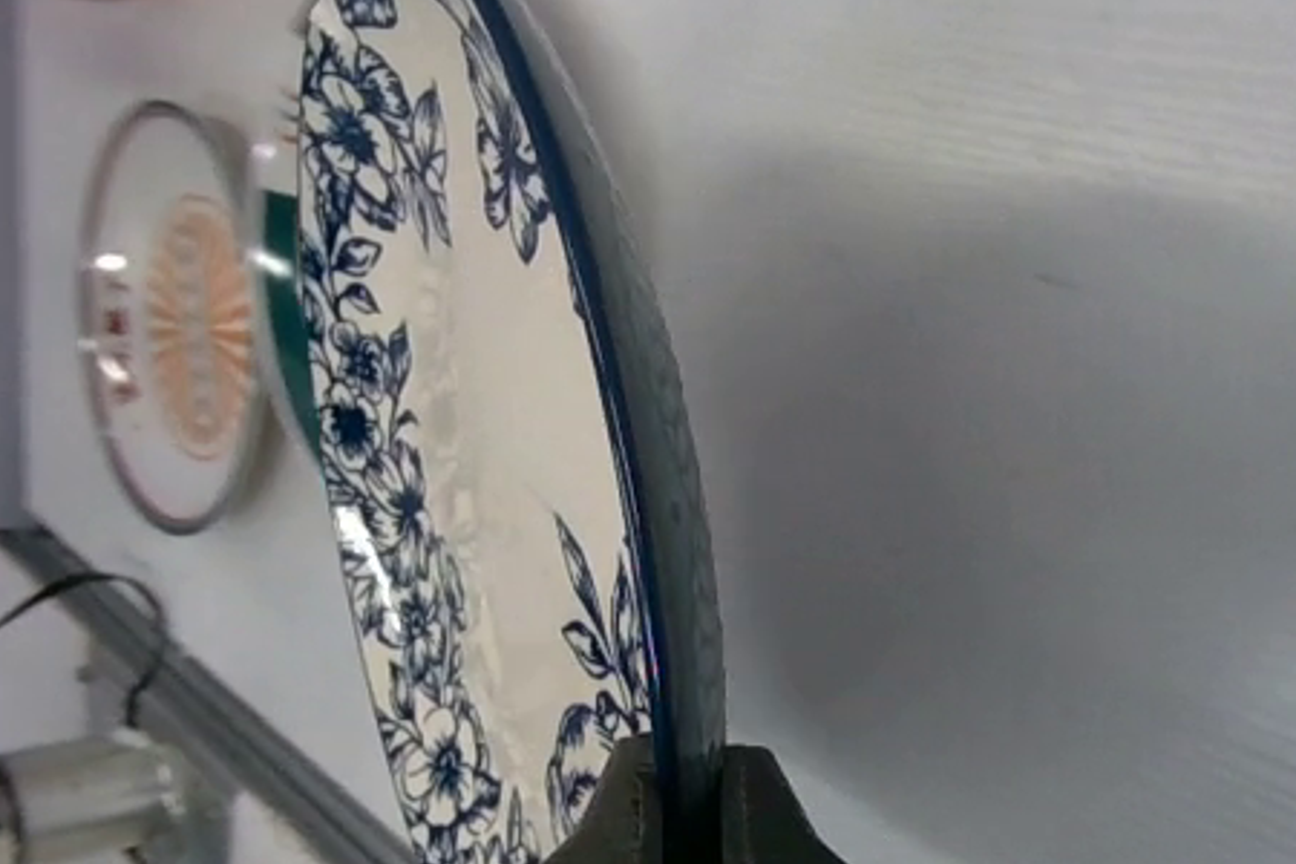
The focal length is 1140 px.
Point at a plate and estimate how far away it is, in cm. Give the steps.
Pixel: (174, 329)
Edge pixels: (159, 101), (178, 530)
Size in the image = √((178 − 159)² + (530 − 101)²) = 429 px
Real size ≈ 19.7 cm
Depth = focal length × real size ÷ size in the image = 1140 × 19.7 ÷ 429 = 52.3 cm
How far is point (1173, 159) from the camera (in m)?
0.23
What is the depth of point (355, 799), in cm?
49.8
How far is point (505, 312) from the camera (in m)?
0.22
